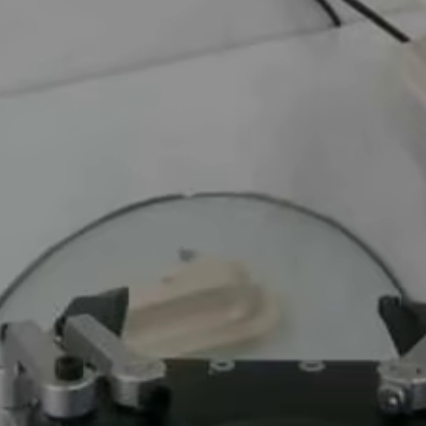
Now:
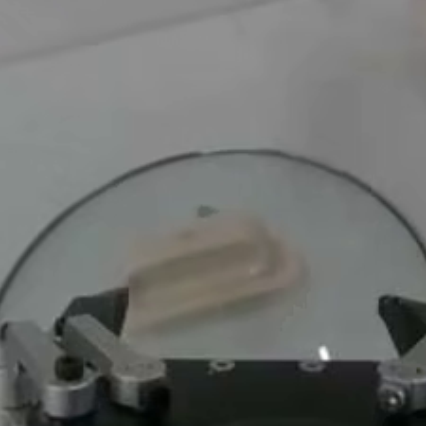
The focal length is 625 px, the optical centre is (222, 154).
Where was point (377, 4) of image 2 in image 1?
[359, 50]
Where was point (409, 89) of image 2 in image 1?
[390, 134]
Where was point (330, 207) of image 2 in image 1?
[311, 251]
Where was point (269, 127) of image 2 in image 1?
[252, 170]
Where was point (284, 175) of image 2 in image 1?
[267, 218]
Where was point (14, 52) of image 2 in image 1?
out of view
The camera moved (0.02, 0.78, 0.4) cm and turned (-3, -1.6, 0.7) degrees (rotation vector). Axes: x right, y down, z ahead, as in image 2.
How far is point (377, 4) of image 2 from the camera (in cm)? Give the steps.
Same point in image 1: (359, 50)
Lens distortion: small
Corrected for the turn = (359, 50) rotated by (3, 1.6, -0.7) degrees = (377, 13)
Parallax in y = 13 - 4 = 9 px, too small to triangulate
Estimated depth: about 63.7 cm
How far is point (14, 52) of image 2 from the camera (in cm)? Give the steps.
Same point in image 1: out of view, so can't triangulate
Estimated depth: about 63.7 cm
